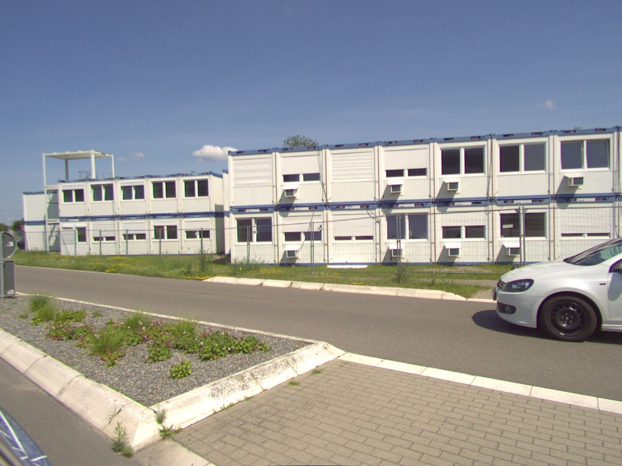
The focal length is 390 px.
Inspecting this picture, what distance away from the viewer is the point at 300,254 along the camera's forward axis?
60.9 ft

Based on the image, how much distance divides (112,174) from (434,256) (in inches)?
1168

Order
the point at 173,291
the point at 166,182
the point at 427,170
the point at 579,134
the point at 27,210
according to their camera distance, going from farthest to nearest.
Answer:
the point at 27,210 → the point at 166,182 → the point at 427,170 → the point at 579,134 → the point at 173,291

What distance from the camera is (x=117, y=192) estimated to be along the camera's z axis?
91.7 feet

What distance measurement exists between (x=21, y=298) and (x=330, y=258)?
12076mm

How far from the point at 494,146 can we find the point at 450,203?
9.84 feet

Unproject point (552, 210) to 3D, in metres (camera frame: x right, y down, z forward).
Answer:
(10.21, -0.92, 16.30)

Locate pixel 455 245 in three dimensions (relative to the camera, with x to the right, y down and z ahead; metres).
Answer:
(6.33, 0.54, 16.93)

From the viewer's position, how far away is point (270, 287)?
1050cm

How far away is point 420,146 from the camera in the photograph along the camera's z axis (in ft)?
56.9

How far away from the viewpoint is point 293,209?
18538 mm

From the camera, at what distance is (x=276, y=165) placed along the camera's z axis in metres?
18.7

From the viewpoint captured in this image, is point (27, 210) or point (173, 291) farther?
point (27, 210)

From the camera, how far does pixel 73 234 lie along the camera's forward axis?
1132 inches

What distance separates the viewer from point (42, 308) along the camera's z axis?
713cm

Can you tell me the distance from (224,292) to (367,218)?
9.77m

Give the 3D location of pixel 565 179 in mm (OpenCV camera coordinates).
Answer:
(10736, -2178, 16227)

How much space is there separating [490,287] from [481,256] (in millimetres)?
8633

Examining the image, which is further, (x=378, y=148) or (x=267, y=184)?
(x=267, y=184)

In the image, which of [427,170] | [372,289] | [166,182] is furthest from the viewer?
[166,182]

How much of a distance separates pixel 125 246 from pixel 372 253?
1903 cm

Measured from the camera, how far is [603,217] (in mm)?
16003
